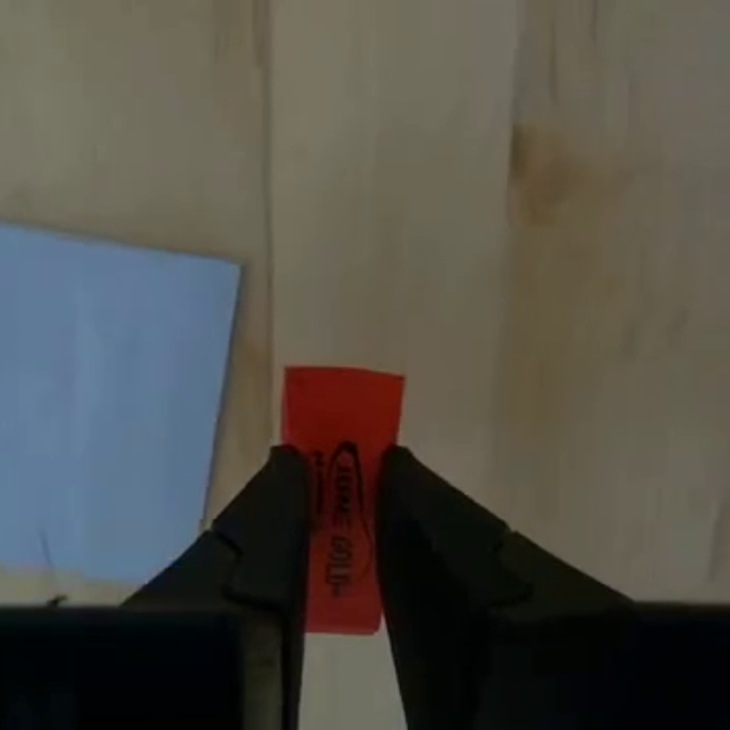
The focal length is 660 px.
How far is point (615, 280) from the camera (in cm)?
14.5
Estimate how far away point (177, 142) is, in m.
0.14
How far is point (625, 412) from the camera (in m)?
0.15
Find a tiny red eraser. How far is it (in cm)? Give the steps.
Pixel: (341, 439)
Edge pixels: (323, 630), (345, 368)
Size in pixels = √((345 − 323)² + (630 − 368)²) = 263 px
True size ≈ 4.1 cm
Distance from the camera = focal length × true size ÷ size in pixels = 660 × 4.1 ÷ 263 = 10.3 cm
